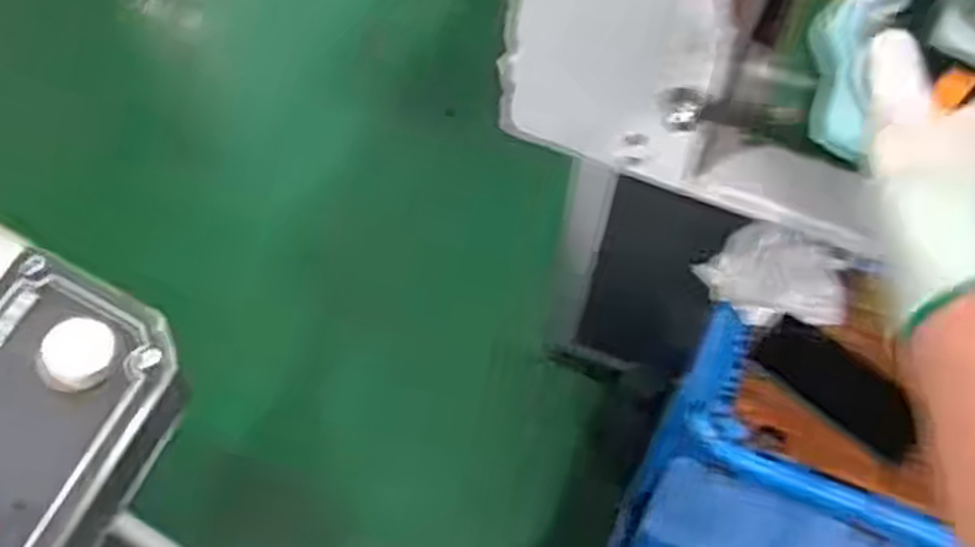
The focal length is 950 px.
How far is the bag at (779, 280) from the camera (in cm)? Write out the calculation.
Edge pixels: (691, 268), (847, 268)
Real size ≈ 14.4 cm
Size in pixels = 847 - 691 = 156 px
Depth = focal length × real size / size in pixels = 950 × 14.4 / 156 = 87.7 cm
